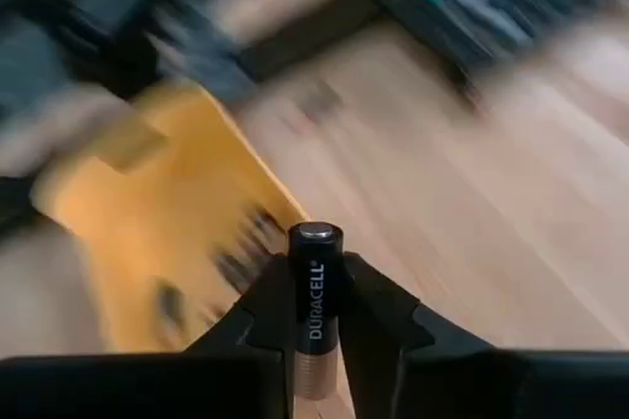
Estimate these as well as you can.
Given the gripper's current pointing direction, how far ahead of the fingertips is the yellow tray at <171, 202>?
20.1 cm
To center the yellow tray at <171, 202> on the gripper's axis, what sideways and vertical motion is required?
9.9 cm left, 5.7 cm down
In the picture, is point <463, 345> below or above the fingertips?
below
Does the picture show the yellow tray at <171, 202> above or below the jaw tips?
above
